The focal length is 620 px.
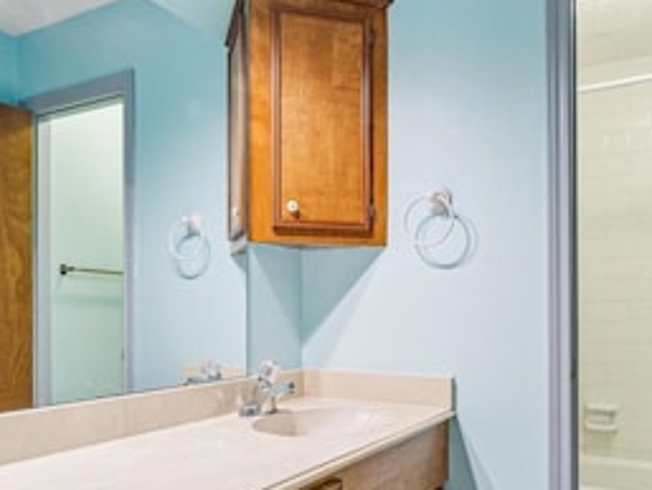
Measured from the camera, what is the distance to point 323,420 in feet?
6.01

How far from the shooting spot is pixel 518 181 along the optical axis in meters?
1.87

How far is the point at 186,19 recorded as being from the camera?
1780 millimetres

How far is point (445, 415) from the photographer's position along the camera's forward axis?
1755 mm

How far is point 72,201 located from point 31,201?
108mm

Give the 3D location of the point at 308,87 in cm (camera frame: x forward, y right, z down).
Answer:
(198, -6, -47)

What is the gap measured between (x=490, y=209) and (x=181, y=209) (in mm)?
910

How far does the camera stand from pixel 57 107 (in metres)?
1.39

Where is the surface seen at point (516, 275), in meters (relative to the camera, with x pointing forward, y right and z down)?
(1.84, 0.56, 0.10)

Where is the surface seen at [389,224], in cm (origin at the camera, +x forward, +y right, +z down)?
(203, 20, -5)

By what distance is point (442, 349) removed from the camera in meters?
1.93

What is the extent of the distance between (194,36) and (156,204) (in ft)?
1.64

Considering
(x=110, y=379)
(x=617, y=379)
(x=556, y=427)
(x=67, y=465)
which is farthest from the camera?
(x=617, y=379)

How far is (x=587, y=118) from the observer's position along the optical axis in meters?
3.41

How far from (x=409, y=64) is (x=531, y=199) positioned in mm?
590

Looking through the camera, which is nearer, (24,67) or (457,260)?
(24,67)

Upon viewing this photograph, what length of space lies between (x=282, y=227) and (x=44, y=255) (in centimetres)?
73

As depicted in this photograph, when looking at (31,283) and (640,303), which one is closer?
(31,283)

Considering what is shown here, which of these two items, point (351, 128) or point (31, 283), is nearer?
point (31, 283)

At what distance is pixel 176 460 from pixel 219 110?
1061 mm

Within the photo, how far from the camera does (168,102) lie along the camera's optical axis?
1715 millimetres

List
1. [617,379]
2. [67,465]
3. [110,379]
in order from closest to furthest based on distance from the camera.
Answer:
1. [67,465]
2. [110,379]
3. [617,379]

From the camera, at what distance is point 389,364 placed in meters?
2.00
